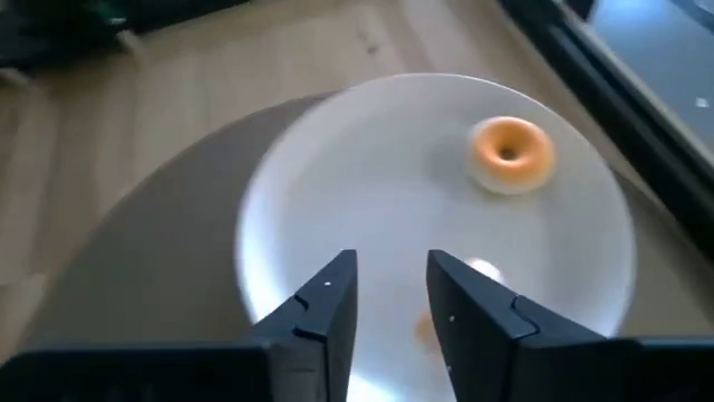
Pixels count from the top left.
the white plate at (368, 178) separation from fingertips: 121 millimeters
